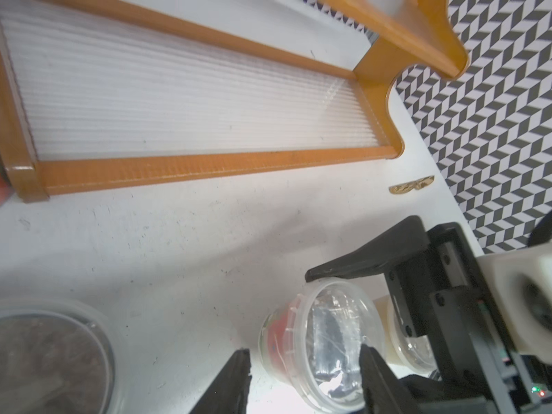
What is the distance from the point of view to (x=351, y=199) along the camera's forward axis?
0.350m

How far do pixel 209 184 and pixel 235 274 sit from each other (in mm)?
90

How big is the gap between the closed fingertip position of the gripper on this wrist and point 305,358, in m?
0.035

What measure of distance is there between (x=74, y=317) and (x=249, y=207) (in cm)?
16.5

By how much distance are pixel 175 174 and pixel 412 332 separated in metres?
0.224

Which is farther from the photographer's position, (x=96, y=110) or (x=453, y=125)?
(x=453, y=125)

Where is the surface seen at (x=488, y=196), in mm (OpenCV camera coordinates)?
(537, -25, 555)

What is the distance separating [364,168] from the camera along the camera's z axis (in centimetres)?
40.4

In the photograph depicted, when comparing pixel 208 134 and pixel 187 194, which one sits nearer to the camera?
pixel 187 194

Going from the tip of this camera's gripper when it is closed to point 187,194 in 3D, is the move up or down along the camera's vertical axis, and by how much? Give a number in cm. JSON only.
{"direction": "up", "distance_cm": 6.5}

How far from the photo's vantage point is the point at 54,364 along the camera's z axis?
4.04 inches

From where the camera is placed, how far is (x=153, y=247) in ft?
0.640

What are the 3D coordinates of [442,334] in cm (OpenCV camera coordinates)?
(10.9, 7.8, 14.1)

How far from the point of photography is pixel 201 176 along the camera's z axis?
22.2 cm

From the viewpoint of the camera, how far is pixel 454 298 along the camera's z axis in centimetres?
12.6

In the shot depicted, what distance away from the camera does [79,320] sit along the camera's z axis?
4.43 inches

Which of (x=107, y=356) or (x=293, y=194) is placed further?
(x=293, y=194)

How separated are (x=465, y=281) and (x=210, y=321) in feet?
0.608

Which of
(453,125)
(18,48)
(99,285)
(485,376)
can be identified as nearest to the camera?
(485,376)

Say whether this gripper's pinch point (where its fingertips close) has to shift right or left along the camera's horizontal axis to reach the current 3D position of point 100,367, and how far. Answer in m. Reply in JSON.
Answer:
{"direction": "left", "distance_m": 0.087}

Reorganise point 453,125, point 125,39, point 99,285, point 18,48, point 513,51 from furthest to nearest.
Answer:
point 453,125 → point 513,51 → point 125,39 → point 18,48 → point 99,285

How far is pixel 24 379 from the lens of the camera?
0.319 ft

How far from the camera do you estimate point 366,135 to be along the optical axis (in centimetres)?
43.5

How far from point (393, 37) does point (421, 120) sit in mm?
531

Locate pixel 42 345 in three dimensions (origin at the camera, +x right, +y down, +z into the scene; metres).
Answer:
(-0.100, 0.055, 0.103)

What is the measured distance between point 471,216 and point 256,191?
630mm

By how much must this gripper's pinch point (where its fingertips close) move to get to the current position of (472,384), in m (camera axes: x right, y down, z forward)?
(0.102, 0.036, 0.023)
